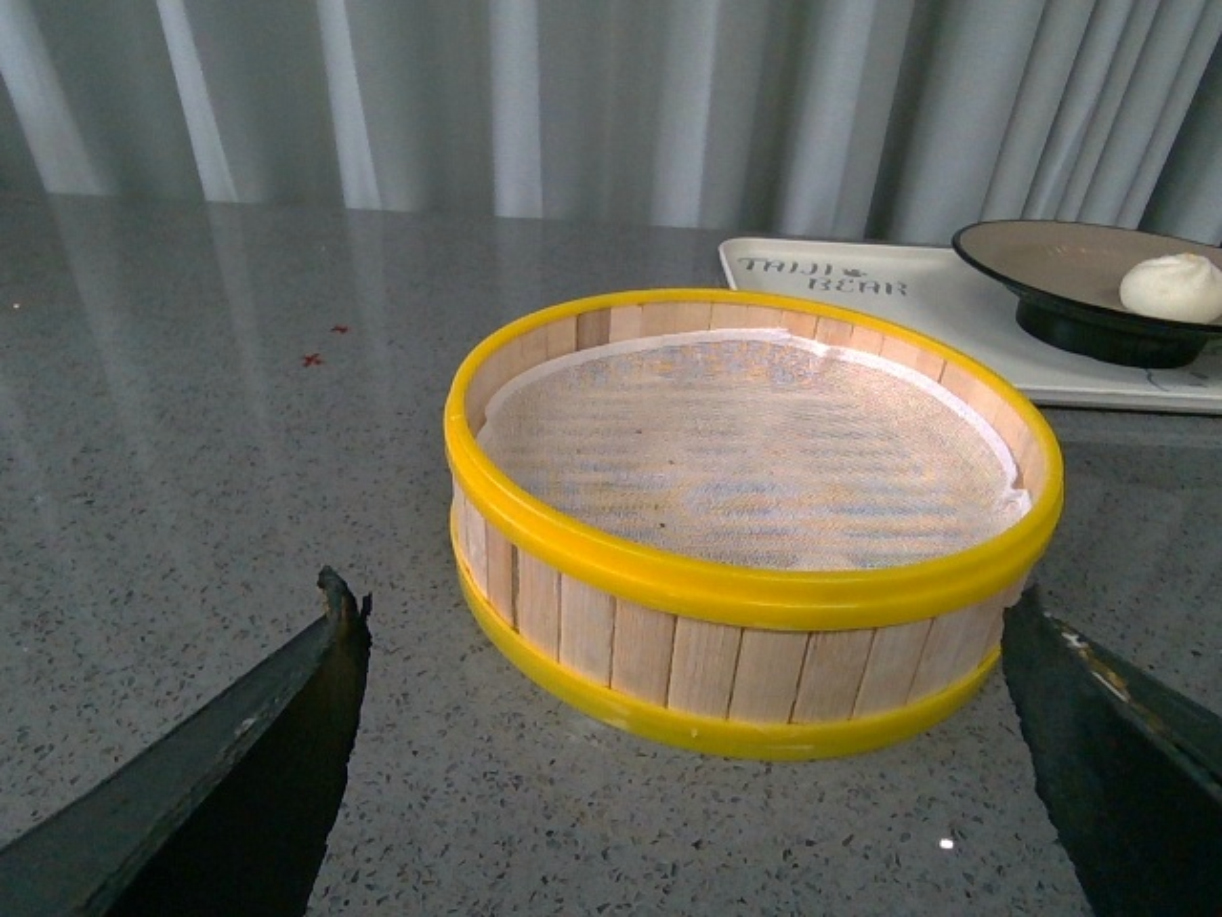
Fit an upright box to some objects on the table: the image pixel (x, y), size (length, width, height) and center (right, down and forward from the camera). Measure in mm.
round yellow wooden basket: [640, 639]; [221, 214, 66]; [49, 6, 303] mm

